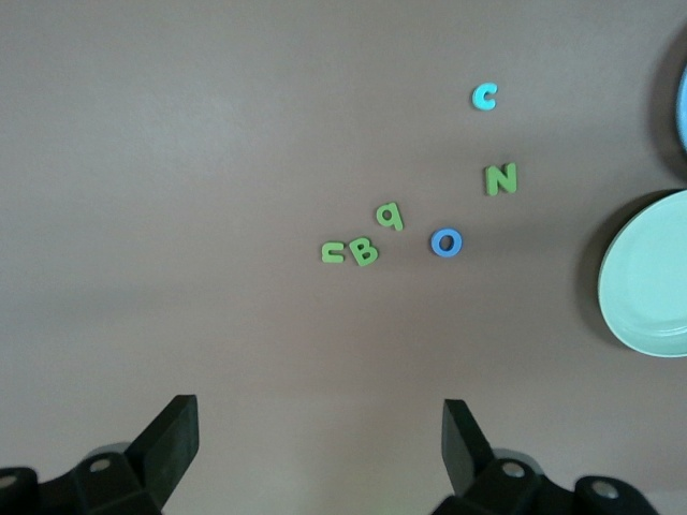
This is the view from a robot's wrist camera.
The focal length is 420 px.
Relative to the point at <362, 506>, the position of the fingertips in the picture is higher.
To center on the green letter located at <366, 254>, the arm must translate right.
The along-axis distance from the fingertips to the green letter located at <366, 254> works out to 31.6 cm.
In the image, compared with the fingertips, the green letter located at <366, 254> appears higher.
